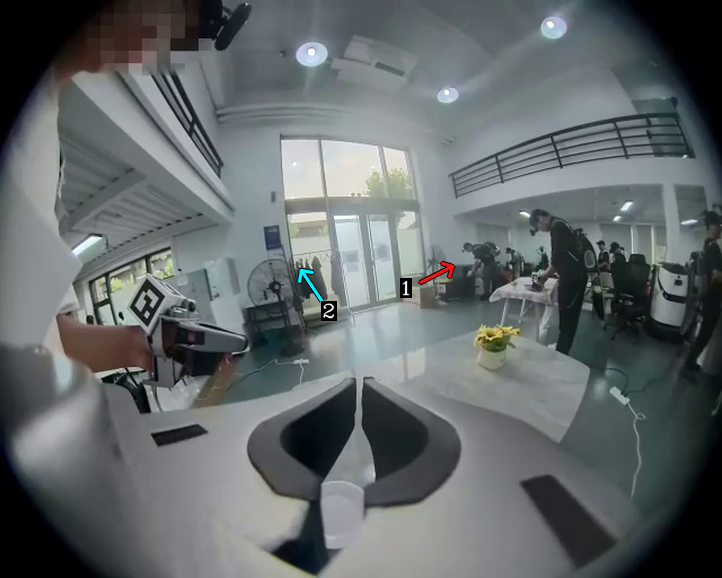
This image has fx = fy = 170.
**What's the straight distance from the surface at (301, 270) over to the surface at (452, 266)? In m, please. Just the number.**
3.91

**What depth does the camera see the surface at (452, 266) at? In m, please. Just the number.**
4.37

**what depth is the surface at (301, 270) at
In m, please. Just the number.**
3.17

